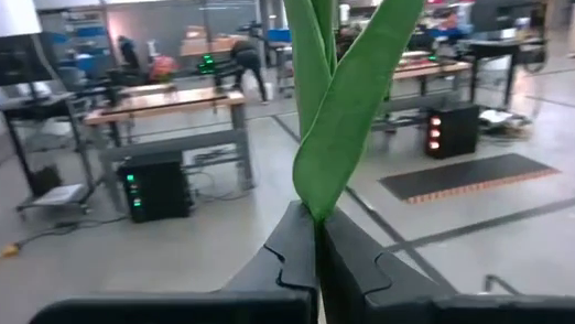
| measured distance the point at (441, 205) to the held leaf near (355, 82) | 2.82 meters |
| less depth (the held leaf near (355, 82) vs the point at (272, 189)) | The held leaf near (355, 82) |
| the point at (372, 163)/the point at (53, 73) closer to camera | The point at (53, 73) |
| the point at (441, 205) distance to camera | 2.64 meters |
| more distant: the point at (22, 150) or the point at (454, 227) | The point at (22, 150) |
